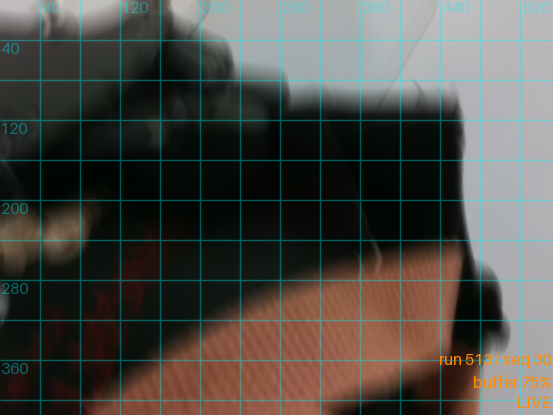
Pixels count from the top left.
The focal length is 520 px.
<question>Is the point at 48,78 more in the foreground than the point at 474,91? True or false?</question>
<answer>true</answer>
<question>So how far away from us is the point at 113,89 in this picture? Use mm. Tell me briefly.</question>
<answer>Roughly 144 millimeters from the viewpoint.</answer>
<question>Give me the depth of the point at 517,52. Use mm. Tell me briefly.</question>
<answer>Approximately 593 millimeters.</answer>
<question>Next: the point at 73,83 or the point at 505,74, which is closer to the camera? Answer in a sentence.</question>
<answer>The point at 73,83 is closer to the camera.</answer>
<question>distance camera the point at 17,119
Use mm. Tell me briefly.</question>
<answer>Roughly 138 millimeters from the viewpoint.</answer>
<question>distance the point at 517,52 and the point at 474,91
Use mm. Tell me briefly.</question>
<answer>Approximately 64 millimeters.</answer>
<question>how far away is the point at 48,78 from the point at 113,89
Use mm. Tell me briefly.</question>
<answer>approx 21 millimeters</answer>
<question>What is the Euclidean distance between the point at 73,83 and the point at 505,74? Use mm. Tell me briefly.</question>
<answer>Around 548 millimeters, point to point.</answer>
